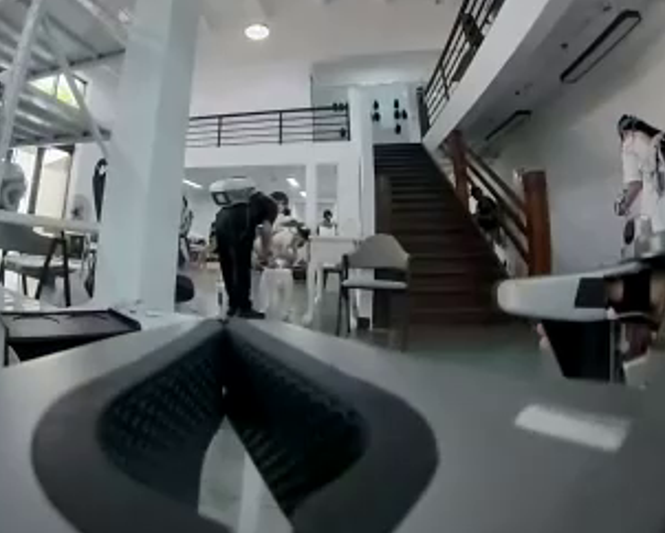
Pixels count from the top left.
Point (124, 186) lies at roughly 1.00 meters from the camera.
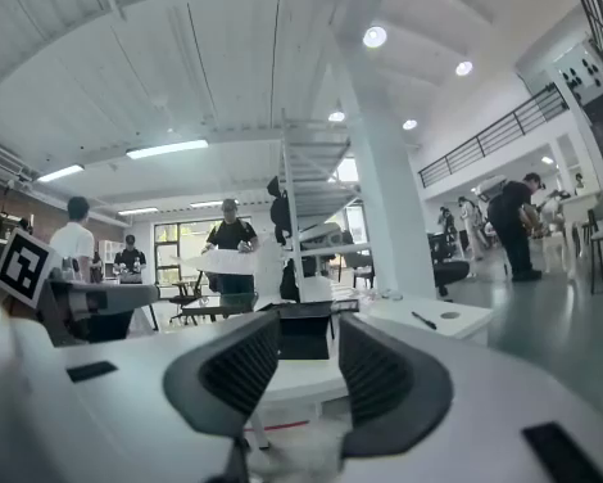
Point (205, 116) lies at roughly 2.08 meters from the camera.
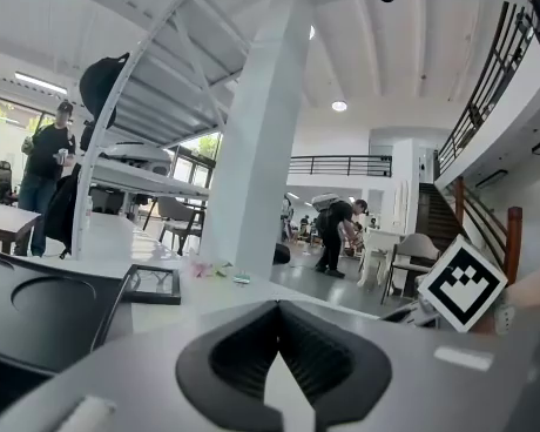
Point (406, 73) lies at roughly 3.78 meters from the camera.
